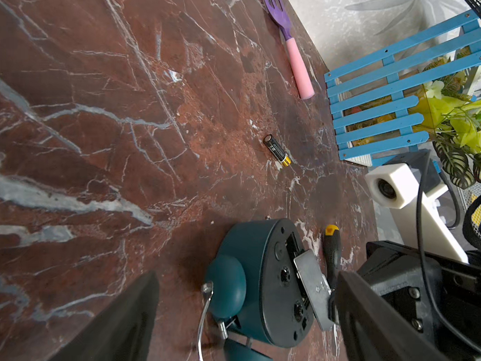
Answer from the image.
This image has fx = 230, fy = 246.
> If you want to line up with the battery at pixel (271, 143), is it a left or a right move?
right
> The gripper needs to line up with the screwdriver at pixel (333, 234); what side-to-side move does that take, in centimetres? Leave out the unit. Positive means right.
+13.8
> Along the gripper's pointing direction, how far is the fingertip plane from the screwdriver at pixel (333, 234), in centimetres? Leave out the unit.
20.9
> In the direction the gripper is pointing, how far off is the battery at pixel (271, 143), in centimetres? Leave out the unit.
20.2
